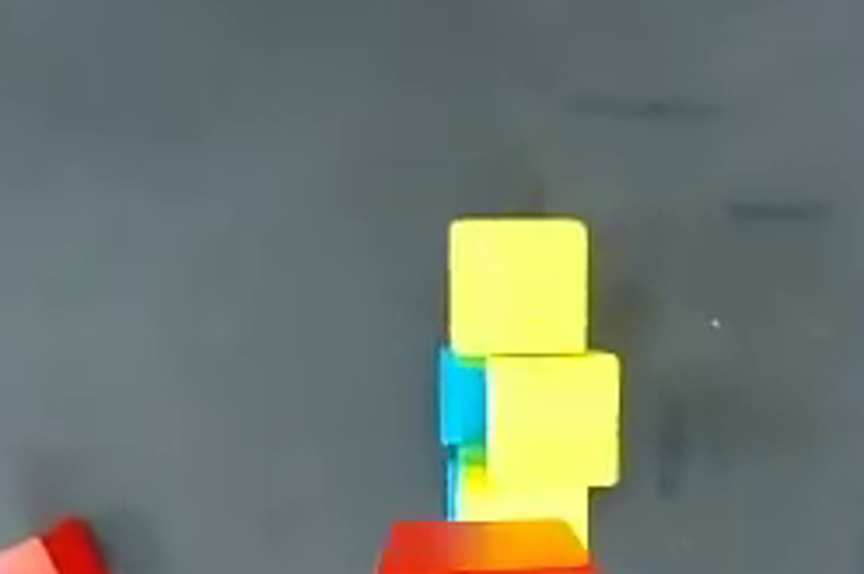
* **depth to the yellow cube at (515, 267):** 16.4 centimetres
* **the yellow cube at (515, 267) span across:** 3.0 centimetres
